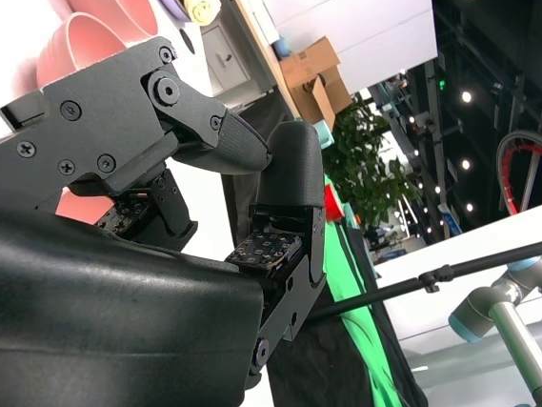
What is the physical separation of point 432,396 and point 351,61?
201.9 centimetres

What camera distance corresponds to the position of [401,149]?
4.892 meters

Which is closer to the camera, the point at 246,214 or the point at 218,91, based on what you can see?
the point at 246,214

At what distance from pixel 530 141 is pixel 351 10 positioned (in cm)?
287.5

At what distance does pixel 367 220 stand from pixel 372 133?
1.080 m

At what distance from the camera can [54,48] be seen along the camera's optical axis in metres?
0.275

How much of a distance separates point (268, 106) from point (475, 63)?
4207 millimetres

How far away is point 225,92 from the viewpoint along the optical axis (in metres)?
2.156

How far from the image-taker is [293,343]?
0.787m

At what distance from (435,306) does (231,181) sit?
129.7 centimetres

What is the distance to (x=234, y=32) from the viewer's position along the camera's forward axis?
1.955 metres

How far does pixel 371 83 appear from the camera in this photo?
8.736 feet

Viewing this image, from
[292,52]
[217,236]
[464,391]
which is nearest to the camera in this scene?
[217,236]

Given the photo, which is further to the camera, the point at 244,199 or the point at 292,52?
the point at 292,52

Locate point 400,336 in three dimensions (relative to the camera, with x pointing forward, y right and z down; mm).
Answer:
(1810, 624, 642)

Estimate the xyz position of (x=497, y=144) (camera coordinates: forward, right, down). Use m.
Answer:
(4.631, 2.830, -0.738)

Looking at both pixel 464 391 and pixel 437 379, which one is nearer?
pixel 437 379

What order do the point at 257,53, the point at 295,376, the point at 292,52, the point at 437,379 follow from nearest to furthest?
the point at 295,376
the point at 437,379
the point at 257,53
the point at 292,52

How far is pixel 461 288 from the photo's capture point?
1.779 m

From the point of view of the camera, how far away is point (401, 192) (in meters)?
4.028

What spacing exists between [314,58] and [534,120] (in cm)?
288.0

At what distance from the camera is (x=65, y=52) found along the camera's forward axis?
268mm

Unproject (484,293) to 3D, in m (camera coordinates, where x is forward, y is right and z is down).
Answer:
(1.207, 0.689, 0.289)
